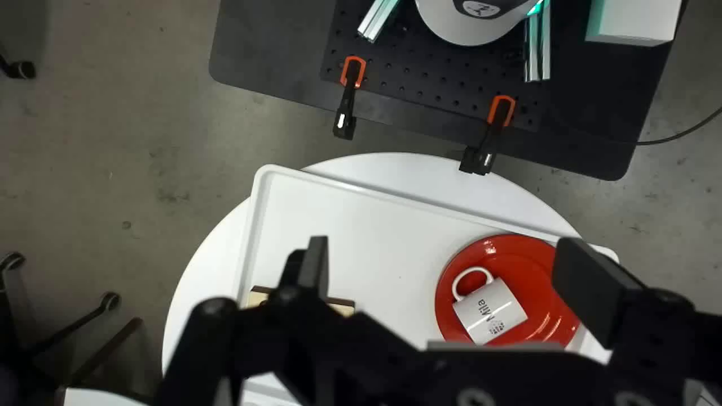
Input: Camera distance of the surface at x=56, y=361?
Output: Approximately 1852 millimetres.
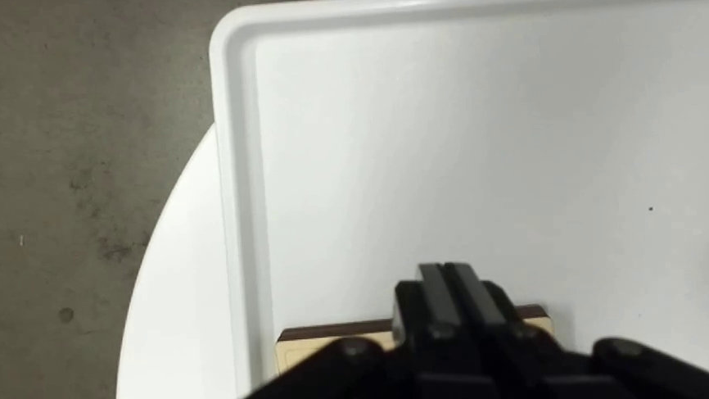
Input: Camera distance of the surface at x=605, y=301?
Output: Approximately 425 millimetres.
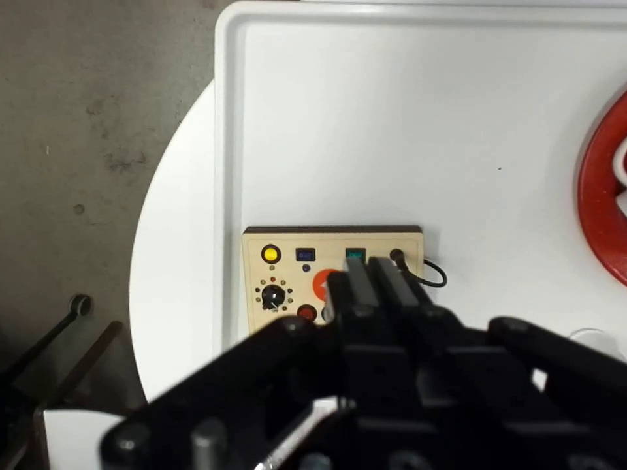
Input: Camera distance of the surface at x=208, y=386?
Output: Approximately 96 millimetres.
